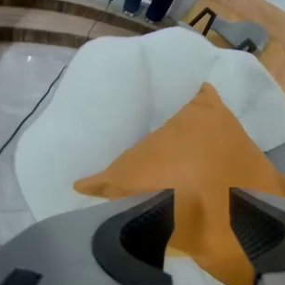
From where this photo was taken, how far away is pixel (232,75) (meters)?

0.339 m from the camera.

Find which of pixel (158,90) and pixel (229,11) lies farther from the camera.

Farther: pixel (229,11)

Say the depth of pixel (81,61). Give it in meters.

Maybe 0.269 m.

